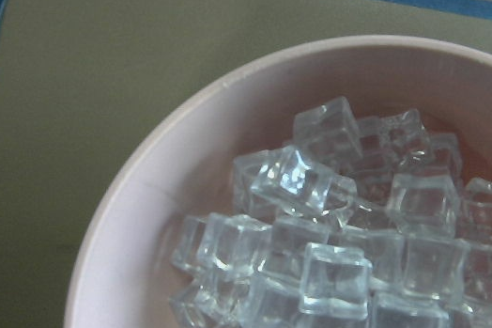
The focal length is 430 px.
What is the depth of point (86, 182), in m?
0.240
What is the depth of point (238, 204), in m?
0.195
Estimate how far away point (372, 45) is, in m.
0.139
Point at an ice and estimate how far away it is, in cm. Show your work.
Position in the image: (333, 286)
Edges: (331, 315), (339, 247)
Size in the image = √((339 − 331)² + (315 − 247)²) = 68 px
Physical size ≈ 2.5 cm
Depth = focal length × physical size / size in the image = 430 × 2.5 / 68 = 15.8 cm
